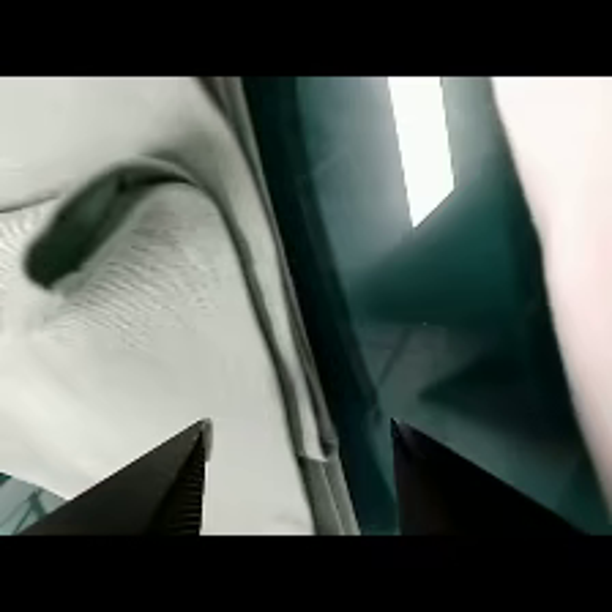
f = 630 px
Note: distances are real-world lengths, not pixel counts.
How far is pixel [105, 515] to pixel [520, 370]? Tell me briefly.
My estimate is 10.2 cm.

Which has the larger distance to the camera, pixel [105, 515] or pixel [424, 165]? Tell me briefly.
The farther one is pixel [424, 165].

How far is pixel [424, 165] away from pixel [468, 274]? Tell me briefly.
2.7 cm or so.

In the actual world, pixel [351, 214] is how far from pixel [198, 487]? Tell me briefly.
Looks like 7.8 cm.

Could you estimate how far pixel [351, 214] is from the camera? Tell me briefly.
Pixel [351, 214] sits about 15.8 cm away.

